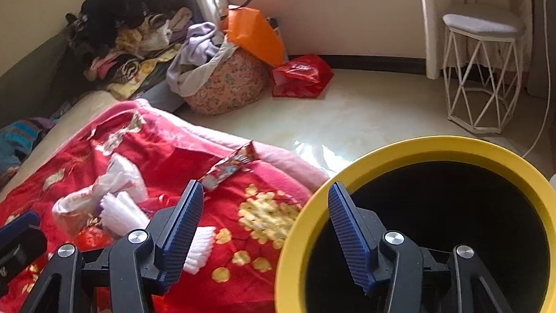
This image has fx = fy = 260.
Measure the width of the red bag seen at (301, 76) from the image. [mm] 372 millimeters
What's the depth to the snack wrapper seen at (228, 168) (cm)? 33.0 centimeters
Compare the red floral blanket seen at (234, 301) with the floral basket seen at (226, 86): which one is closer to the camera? the red floral blanket
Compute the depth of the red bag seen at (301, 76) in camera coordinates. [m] 1.466 meters
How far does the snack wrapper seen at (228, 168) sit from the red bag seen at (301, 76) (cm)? 120.9 centimeters
